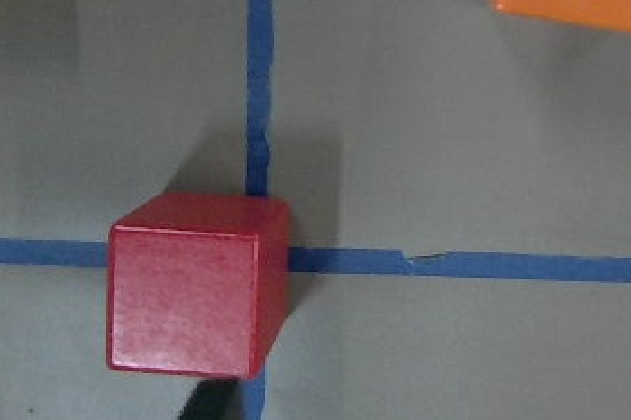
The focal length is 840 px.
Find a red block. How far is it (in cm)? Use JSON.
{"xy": [197, 301], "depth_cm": 26.8}
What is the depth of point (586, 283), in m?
0.317
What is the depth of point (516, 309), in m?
0.318
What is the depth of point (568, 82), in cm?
31.0
